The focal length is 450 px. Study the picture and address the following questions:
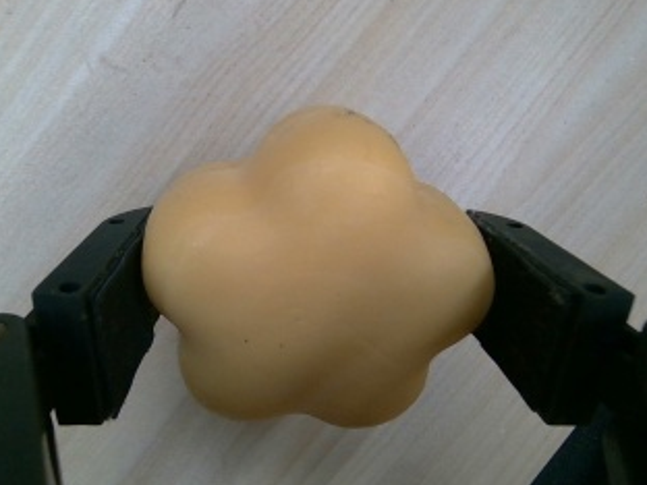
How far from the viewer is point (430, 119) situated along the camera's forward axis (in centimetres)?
14.0

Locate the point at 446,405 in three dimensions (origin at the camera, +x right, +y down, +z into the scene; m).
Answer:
(0.038, 0.051, 0.146)

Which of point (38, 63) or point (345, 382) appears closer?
point (345, 382)

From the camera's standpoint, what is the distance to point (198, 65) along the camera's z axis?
0.127m

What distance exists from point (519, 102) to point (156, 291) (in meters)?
0.124

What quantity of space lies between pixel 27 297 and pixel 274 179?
0.308 ft

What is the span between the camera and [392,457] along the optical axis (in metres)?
0.143

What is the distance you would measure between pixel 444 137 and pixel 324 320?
0.088 metres

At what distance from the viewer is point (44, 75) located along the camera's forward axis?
119 millimetres

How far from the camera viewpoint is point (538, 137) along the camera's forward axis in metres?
0.147

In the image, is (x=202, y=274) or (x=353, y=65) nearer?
(x=202, y=274)

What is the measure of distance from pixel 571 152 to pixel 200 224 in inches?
4.98

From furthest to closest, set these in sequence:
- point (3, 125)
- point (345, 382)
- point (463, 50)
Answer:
point (463, 50)
point (3, 125)
point (345, 382)

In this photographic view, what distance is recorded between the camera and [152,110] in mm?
125

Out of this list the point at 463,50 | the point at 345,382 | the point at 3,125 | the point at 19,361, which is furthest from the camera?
the point at 463,50

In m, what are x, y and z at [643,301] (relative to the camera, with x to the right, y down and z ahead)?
(0.104, 0.019, 0.157)

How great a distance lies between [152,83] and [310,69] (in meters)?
0.046

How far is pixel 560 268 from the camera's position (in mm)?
80

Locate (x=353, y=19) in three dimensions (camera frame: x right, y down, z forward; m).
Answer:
(0.009, -0.066, 0.134)

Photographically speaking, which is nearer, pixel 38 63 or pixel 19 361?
pixel 19 361

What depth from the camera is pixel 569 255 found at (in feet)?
0.280

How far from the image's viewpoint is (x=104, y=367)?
6.8cm

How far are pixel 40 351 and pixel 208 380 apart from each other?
2.8 cm
